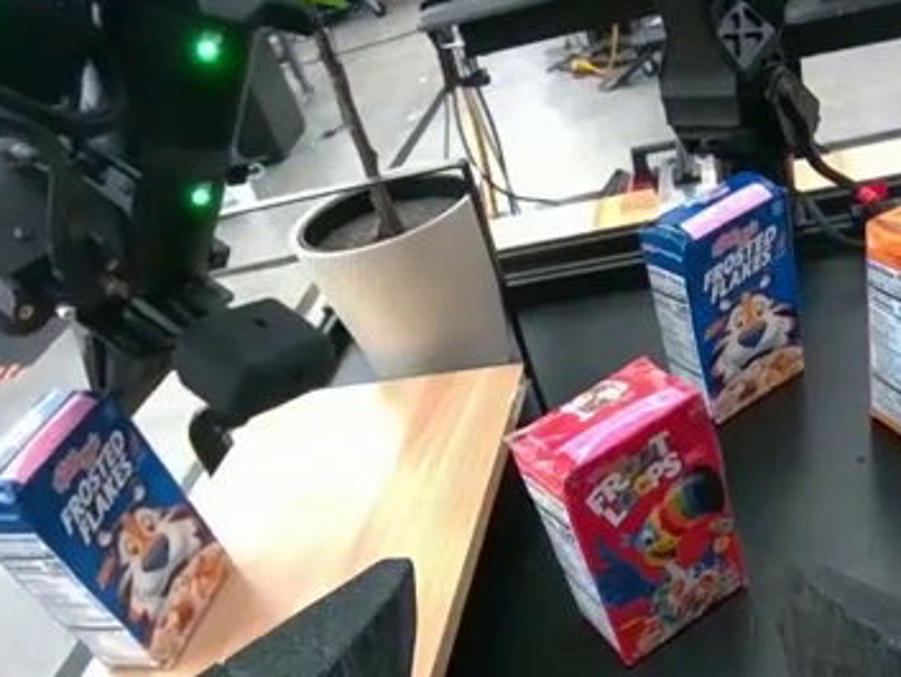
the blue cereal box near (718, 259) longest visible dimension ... 127 millimetres
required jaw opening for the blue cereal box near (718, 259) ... 80 millimetres
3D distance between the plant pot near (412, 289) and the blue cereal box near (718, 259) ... 191 millimetres
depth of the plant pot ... 519 millimetres
